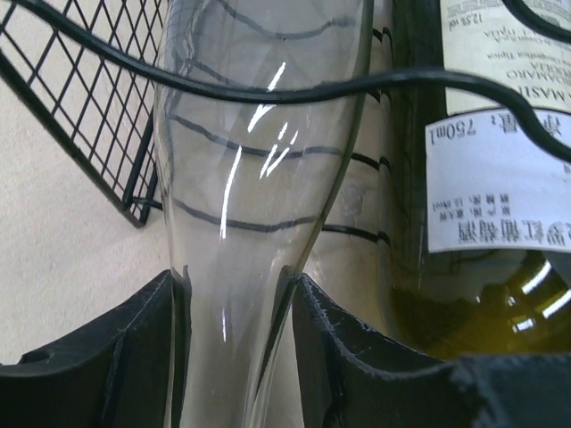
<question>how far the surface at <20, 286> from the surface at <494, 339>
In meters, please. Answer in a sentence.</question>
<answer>I'd say 0.183 metres.</answer>
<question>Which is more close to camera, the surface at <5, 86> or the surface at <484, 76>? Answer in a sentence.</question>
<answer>The surface at <484, 76> is closer.</answer>
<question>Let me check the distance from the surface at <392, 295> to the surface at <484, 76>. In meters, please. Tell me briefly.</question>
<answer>~0.077 metres</answer>
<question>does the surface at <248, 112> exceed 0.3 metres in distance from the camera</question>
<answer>No.</answer>
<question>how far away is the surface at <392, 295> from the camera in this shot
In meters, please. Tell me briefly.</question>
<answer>Looks like 0.131 metres.</answer>
